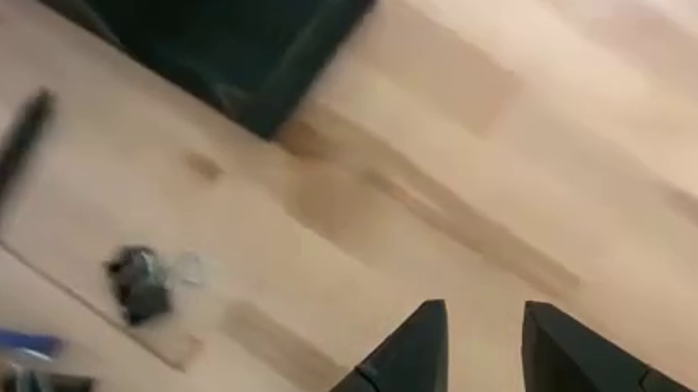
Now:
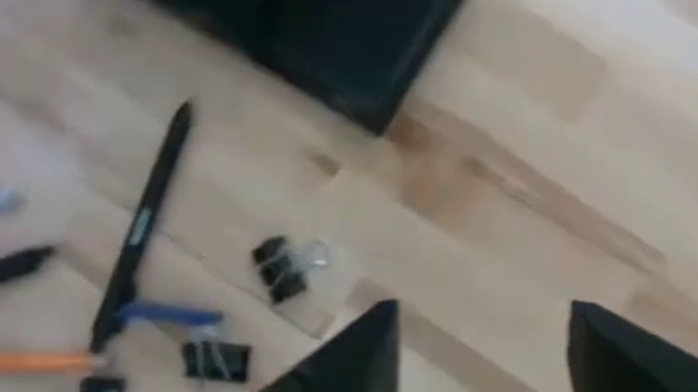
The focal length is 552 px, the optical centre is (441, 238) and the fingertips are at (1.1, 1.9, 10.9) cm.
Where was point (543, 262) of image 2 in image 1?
[448, 284]
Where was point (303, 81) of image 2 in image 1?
[184, 79]
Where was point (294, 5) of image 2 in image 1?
out of view
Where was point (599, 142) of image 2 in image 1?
[509, 159]
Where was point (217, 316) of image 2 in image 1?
[53, 342]
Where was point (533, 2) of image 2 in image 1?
[438, 12]
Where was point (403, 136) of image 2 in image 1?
[295, 142]
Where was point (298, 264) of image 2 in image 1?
[163, 282]
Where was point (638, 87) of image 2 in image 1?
[548, 104]
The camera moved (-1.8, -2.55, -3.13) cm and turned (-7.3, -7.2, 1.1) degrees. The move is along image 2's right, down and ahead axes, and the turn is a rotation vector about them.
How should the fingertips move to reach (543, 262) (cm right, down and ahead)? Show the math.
In image 1: (448, 284)
Lens distortion: small
Corrected for the turn = (448, 284) rotated by (7.3, 7.2, -1.1) degrees = (518, 213)
Disparity in y = 213 - 262 = -49 px
Pixels from centre = 213 - 238 = -25 px
Depth = (focal length * move down - pixels from centre * move ahead) / disparity = (552 * (-2.55) - (-25) * (-3.13)) / (-49) = (-1407.6 - 78.25) / (-49) = -1485.85 / (-49) = 30.3 cm
Right of the camera = (x - centre x) * depth / focal length = (543 - 441) * 30.3 / 552 = 5.6 cm
Down from the camera = (y - centre y) * depth / focal length = (262 - 238) * 30.3 / 552 = 1.3 cm
From the fingertips = (right, down, depth) - fingertips = (5.6, 1.3, 30.3) - (1.1, 1.9, 10.9) = (4.5, -0.6, 19.4) cm
Between the fingers? no
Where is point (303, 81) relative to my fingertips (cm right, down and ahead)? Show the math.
In image 1: (184, 79)
Lens distortion: small
Corrected for the turn = (184, 79) rotated by (7.3, 7.2, -1.1) degrees = (251, 14)
Disparity in y = 14 - 81 = -67 px
Pixels from centre = 14 - 238 = -224 px
Depth = (focal length * move down - pixels from centre * move ahead) / disparity = (552 * (-2.55) - (-224) * (-3.13)) / (-67) = (-1407.6 - 701.12) / (-67) = -2108.72 / (-67) = 31.5 cm
Right of the camera = (x - centre x) * depth / focal length = (303 - 441) * 31.5 / 552 = -7.9 cm
Down from the camera = (y - centre y) * depth / focal length = (81 - 238) * 31.5 / 552 = -9.0 cm
From the fingertips = (right, down, depth) - fingertips = (-7.9, -9.0, 31.5) - (1.1, 1.9, 10.9) = (-9.0, -10.9, 20.6) cm
Between the fingers? no
